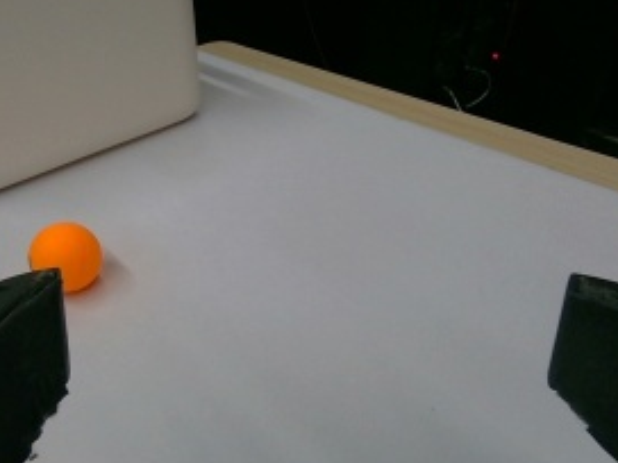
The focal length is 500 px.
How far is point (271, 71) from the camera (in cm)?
57.8
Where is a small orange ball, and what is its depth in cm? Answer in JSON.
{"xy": [67, 248], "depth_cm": 27.2}
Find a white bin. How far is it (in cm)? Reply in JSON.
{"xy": [23, 69], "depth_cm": 34.9}
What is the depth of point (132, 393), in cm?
23.1
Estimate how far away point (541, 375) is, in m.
0.223
